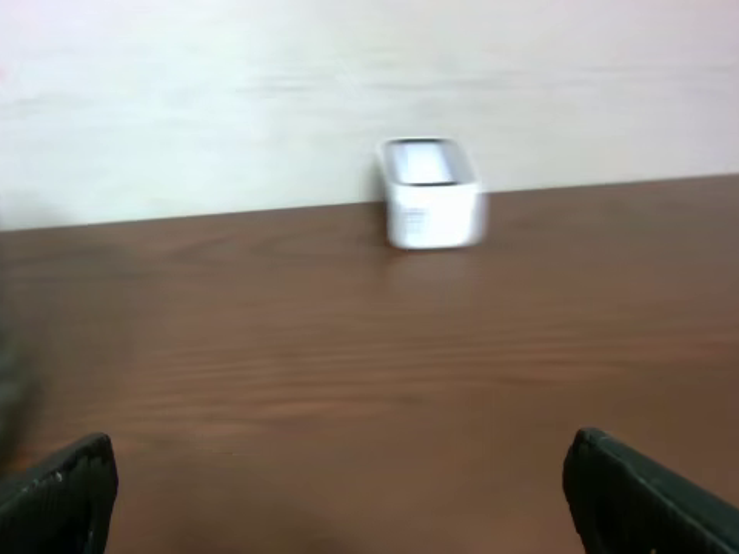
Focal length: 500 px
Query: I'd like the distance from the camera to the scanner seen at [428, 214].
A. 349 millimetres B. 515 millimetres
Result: B.
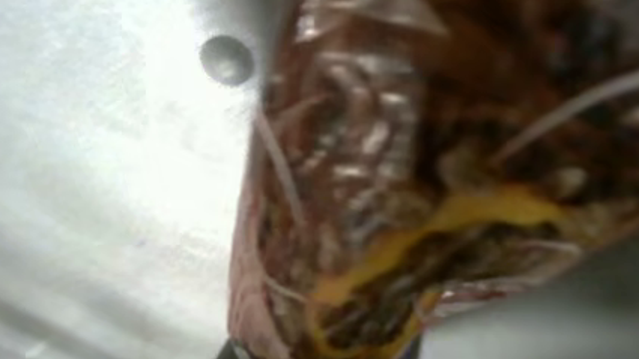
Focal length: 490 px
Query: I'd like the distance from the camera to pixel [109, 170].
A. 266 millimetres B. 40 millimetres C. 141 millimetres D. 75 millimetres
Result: D.
